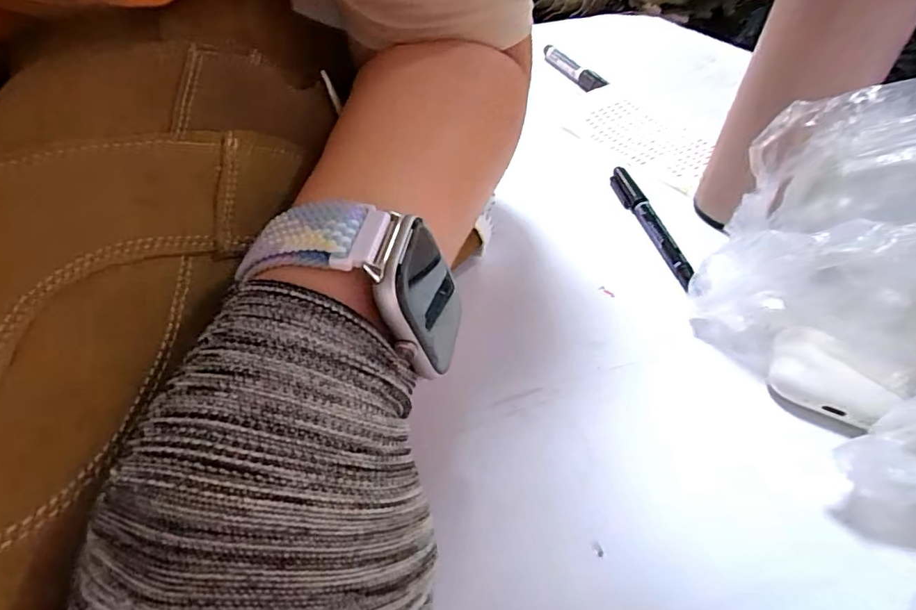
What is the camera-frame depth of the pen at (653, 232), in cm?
33.8
